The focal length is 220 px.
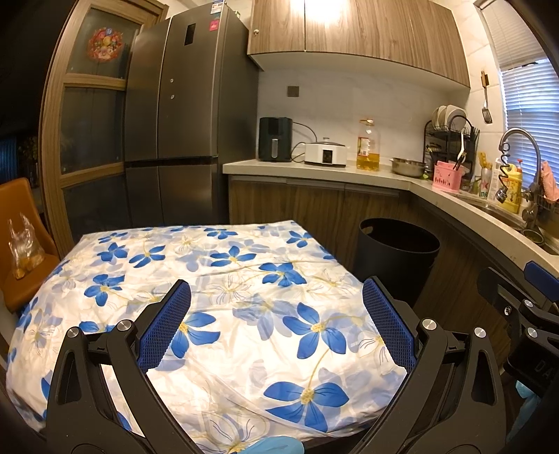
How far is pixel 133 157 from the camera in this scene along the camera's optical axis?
106.4cm

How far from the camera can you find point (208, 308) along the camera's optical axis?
0.309m

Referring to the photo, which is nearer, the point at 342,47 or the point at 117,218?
the point at 342,47

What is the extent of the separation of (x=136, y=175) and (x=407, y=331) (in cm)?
143.0

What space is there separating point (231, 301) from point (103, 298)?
24.0cm

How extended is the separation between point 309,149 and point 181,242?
98.1cm

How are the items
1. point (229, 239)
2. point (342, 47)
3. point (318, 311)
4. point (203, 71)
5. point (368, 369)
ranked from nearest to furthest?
point (368, 369) → point (318, 311) → point (229, 239) → point (203, 71) → point (342, 47)

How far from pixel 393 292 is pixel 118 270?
60.8 cm

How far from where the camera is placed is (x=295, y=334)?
0.283 meters

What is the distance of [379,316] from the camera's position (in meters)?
0.089

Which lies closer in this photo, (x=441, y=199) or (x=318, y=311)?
(x=318, y=311)

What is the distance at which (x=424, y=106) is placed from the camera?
1.168 meters

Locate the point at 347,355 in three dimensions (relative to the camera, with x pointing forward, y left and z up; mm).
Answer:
(244, -98, -185)

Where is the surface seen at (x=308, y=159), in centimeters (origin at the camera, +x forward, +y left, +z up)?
(126.1, -19.1, 38.8)

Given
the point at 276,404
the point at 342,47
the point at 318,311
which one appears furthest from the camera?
the point at 342,47

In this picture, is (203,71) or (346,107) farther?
(346,107)

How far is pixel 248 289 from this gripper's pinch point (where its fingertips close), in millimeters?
253

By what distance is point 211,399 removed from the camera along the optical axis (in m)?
0.174

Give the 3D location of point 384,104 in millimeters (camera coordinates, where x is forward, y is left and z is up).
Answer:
(1260, -797, 874)

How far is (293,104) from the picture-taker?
4.628 feet

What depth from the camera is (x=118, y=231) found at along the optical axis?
56.1 cm

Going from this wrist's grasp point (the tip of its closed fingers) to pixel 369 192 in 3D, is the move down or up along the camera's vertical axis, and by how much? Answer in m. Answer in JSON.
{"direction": "up", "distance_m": 0.185}

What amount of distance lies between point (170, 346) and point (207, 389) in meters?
0.081

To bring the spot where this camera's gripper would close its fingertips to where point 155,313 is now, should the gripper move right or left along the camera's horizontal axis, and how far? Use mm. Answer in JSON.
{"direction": "left", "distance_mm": 52}

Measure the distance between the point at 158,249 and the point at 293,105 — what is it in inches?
54.78

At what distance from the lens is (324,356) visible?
9.73 inches

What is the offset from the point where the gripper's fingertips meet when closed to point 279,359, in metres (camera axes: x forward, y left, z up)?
(0.113, -0.004, -0.149)
